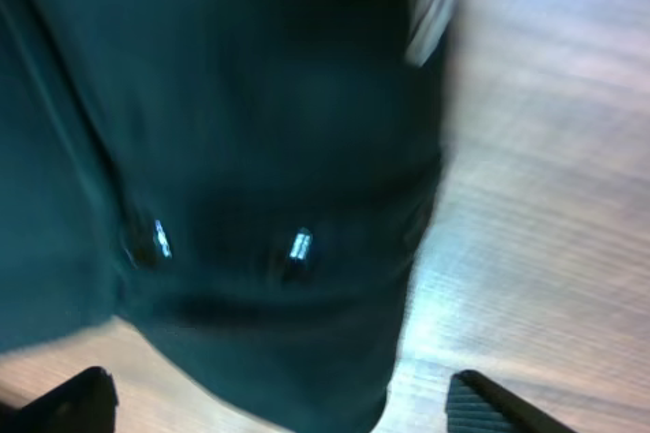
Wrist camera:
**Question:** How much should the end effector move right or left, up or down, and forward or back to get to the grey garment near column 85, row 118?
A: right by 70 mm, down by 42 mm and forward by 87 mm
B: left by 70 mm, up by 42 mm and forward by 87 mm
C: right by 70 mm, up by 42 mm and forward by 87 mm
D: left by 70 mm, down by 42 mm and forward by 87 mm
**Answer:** B

